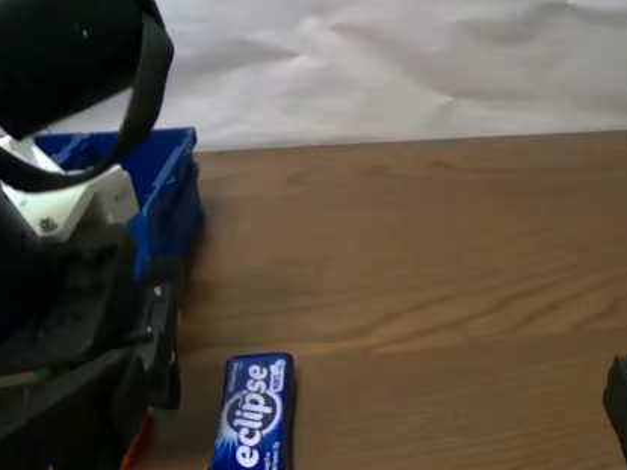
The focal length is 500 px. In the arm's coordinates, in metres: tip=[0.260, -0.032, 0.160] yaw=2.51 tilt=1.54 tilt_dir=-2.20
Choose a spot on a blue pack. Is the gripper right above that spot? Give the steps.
Blue pack: at (254, 432)
Going straight down, the gripper lands: below the image
Gap right in the image ≈ -0.067 m
Gap up in the image ≈ 0.086 m
Image right, in the arm's axes = (cos(yaw), sin(yaw)) = (cos(2.51), sin(2.51)) = (-0.807, 0.590)
Image up, in the arm's axes = (-sin(yaw), cos(yaw)) = (-0.590, -0.807)
Move = gap right * image right + gap up * image up = -0.067 * (-0.807, 0.590) + 0.086 * (-0.590, -0.807) = (0.003, -0.109) m
Goal = tip + move = (0.260, -0.032) + (0.003, -0.109) = (0.263, -0.141) m
Length of the move = sqrt(0.003^2 + (-0.109)^2) = 0.109 m
Lined up (within 0.02 m)? 0.109 >= 0.02, so no
